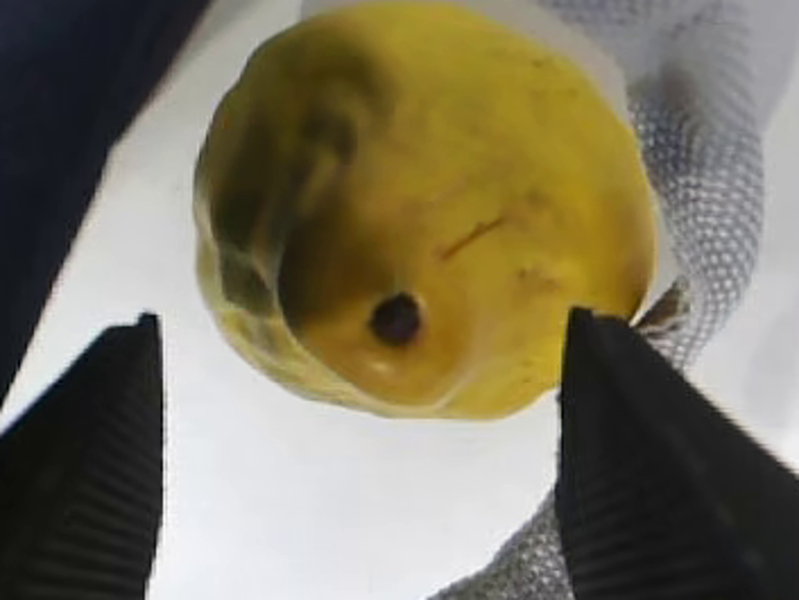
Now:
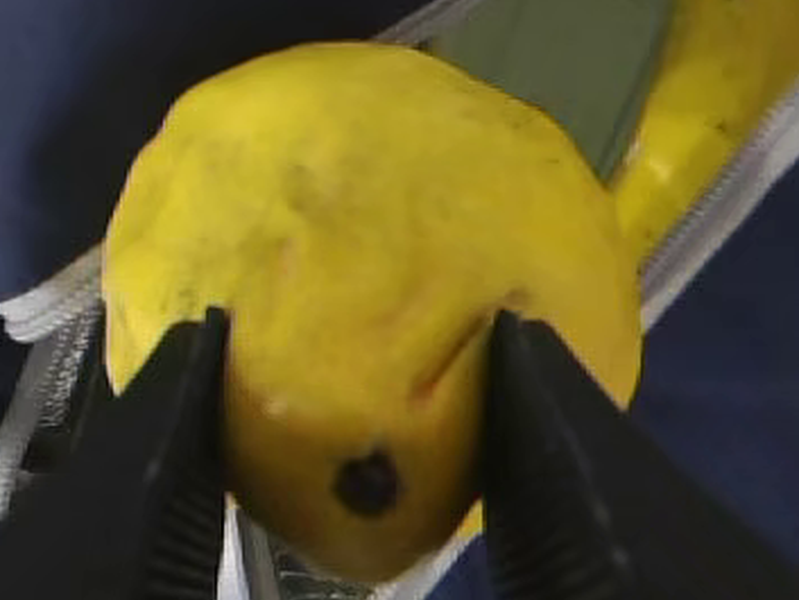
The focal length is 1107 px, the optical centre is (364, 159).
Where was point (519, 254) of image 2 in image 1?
moved
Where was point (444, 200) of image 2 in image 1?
moved
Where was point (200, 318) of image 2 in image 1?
moved
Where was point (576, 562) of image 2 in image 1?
on the gripper
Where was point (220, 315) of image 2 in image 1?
moved
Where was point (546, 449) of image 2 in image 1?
on the gripper
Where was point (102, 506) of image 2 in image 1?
on the gripper
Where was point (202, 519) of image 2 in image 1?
on the gripper
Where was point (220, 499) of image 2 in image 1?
on the gripper
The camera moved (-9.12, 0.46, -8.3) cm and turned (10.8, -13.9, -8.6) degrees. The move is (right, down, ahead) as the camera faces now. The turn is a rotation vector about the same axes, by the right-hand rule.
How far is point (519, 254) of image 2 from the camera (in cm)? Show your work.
In image 1: it moved, so can't triangulate
Depth by eye ≈ 11.6 cm
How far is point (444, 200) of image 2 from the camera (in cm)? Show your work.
In image 1: it moved, so can't triangulate
Depth by eye ≈ 11.4 cm
